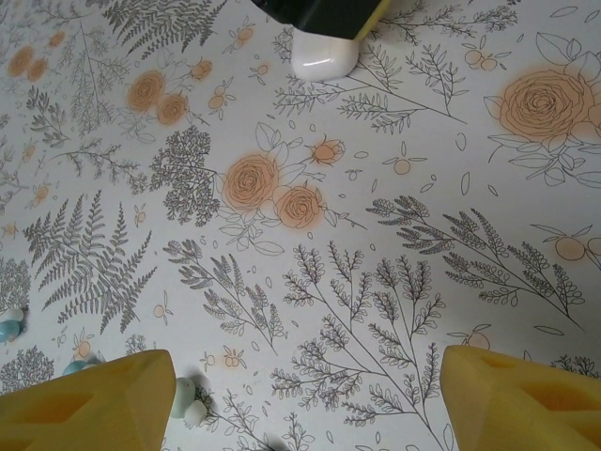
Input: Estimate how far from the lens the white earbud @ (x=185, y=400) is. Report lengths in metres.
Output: 0.205 metres.
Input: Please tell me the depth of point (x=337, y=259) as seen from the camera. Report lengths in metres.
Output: 0.206 metres, roughly.
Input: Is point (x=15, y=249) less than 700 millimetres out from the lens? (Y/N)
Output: Y
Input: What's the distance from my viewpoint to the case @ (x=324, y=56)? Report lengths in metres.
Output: 0.226 metres or so.
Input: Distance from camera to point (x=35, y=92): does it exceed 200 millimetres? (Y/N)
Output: Y
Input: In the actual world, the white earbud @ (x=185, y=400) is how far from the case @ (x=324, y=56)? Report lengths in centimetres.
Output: About 21.9 centimetres.
